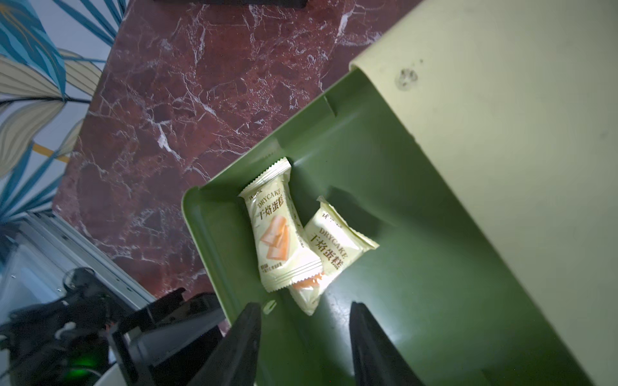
Query: If I'm looking through this camera, how far away is the pale yellow packet located at (288, 261)? (Unit: cm)
Result: 15.4 centimeters or so.
Query: how much do we shift the wrist sideways to center the fingers on the pale yellow packet located at (288, 261)
(Unit: cm)
Result: 1.2 centimeters to the left, approximately.
